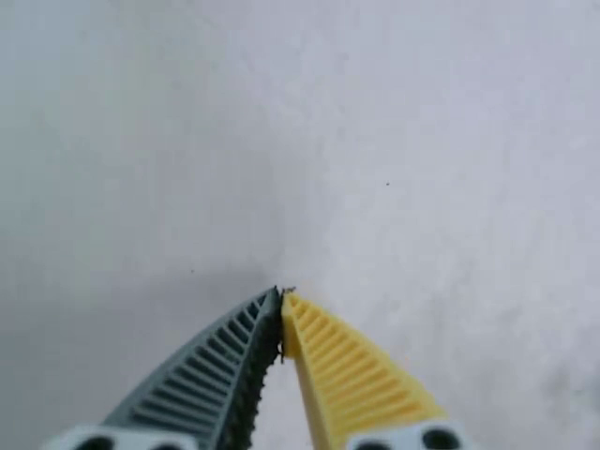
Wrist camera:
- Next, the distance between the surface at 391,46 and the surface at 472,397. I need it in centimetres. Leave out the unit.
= 12.5
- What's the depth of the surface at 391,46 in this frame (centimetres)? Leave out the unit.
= 15.2
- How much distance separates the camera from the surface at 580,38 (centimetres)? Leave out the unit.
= 15.7
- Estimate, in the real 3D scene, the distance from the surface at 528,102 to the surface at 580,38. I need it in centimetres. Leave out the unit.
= 3.4
